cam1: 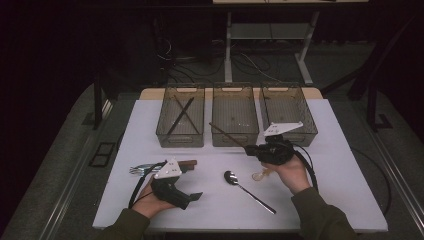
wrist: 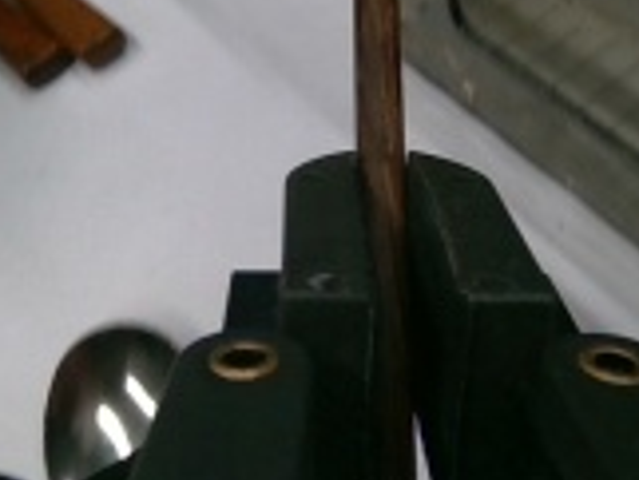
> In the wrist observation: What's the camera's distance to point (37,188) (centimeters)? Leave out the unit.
24.3
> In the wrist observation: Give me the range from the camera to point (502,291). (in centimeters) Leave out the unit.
7.4
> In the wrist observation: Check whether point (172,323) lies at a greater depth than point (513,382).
Yes.
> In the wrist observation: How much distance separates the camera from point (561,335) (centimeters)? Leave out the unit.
7.5
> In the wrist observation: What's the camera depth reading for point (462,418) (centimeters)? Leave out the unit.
7.7
